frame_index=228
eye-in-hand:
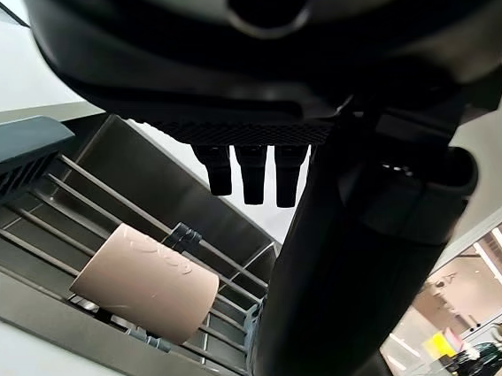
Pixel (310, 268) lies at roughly 0.070 m from the camera.
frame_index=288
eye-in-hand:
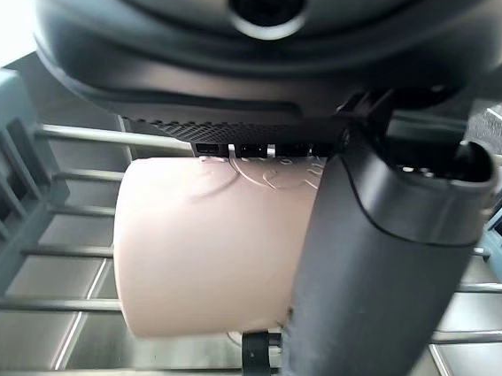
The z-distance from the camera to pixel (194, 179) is 0.091 m.
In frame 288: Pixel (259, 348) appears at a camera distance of 0.103 m.
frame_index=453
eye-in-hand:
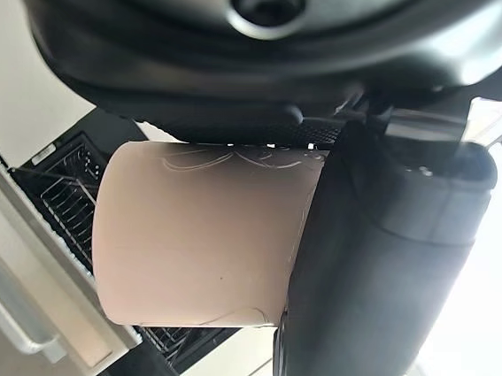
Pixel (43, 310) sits 0.329 m from the camera.
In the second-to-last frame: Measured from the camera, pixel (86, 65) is 0.051 m away.
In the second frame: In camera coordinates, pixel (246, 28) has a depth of 0.043 m.
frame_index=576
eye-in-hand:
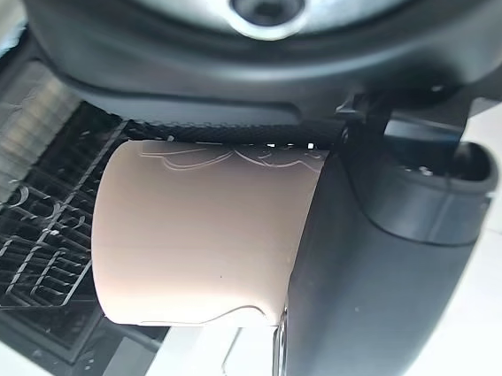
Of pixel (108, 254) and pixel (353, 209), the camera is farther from pixel (108, 254).
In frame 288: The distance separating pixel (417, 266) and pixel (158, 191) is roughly 0.077 m.
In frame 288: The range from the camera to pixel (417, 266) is 0.055 m.
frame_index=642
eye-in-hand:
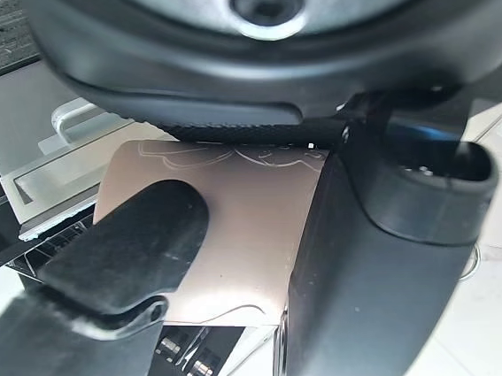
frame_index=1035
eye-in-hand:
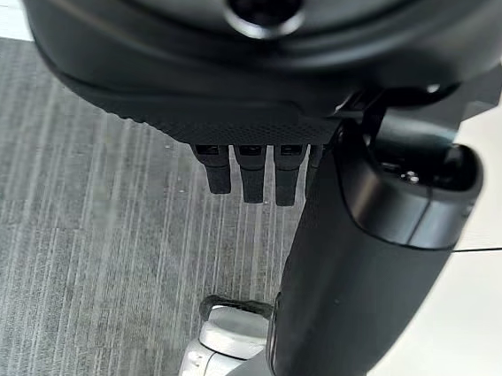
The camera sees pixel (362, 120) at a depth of 0.060 m.
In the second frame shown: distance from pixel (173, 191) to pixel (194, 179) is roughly 0.008 m
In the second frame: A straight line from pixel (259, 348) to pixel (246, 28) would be 0.106 m long.
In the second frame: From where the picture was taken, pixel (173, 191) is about 0.090 m away.
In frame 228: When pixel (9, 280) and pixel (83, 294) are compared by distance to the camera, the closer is pixel (9, 280).
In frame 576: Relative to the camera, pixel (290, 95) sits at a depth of 0.054 m.
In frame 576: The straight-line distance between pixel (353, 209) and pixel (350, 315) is 0.029 m.
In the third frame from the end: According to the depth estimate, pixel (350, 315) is 0.065 m from the camera.
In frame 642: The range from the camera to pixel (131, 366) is 0.077 m.
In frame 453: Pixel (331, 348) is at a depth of 0.071 m.
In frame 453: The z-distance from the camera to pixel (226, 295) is 0.087 m.
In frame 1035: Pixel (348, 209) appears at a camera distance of 0.057 m.
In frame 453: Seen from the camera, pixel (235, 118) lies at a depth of 0.063 m.
